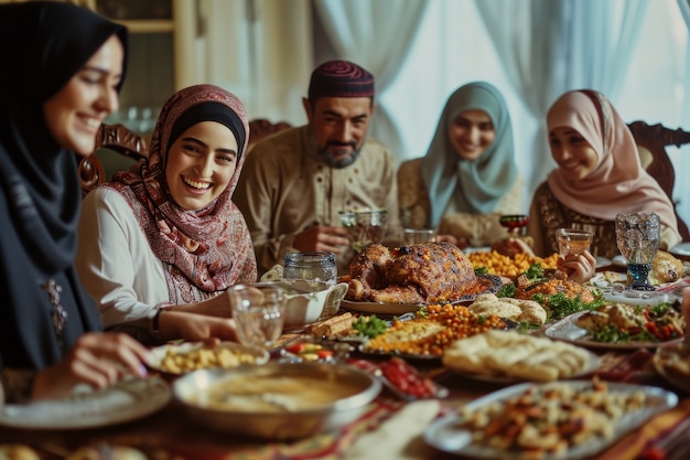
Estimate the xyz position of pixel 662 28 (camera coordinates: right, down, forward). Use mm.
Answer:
(2029, -1287, 5391)

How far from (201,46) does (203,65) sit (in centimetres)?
15

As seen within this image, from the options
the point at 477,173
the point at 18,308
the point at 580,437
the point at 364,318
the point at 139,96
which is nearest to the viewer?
the point at 580,437

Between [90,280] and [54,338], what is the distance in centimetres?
60

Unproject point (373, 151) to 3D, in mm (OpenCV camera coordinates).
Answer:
(169, -470, 5070)

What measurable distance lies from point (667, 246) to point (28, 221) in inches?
124

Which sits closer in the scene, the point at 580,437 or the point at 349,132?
the point at 580,437

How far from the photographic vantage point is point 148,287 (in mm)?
2594

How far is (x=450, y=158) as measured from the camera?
531cm

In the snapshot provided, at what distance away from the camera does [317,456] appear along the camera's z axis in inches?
52.9

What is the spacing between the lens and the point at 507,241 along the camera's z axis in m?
3.60

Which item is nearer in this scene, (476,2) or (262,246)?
(262,246)

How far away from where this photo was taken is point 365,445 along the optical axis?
4.50ft

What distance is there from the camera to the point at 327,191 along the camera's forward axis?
4824 millimetres

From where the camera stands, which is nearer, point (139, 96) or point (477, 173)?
point (477, 173)

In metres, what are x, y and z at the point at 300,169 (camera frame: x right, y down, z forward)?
(-0.25, -0.34, 4.79)

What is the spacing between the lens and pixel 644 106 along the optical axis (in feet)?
18.0

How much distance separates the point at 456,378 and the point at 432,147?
11.9 feet

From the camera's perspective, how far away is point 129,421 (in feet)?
4.87

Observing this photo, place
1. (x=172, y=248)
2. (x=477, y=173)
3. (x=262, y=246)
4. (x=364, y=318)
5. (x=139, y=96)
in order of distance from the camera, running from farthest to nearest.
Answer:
1. (x=139, y=96)
2. (x=477, y=173)
3. (x=262, y=246)
4. (x=172, y=248)
5. (x=364, y=318)

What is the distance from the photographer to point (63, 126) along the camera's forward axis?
1714mm

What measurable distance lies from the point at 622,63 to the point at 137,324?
14.0 ft

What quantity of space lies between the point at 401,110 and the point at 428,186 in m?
1.46
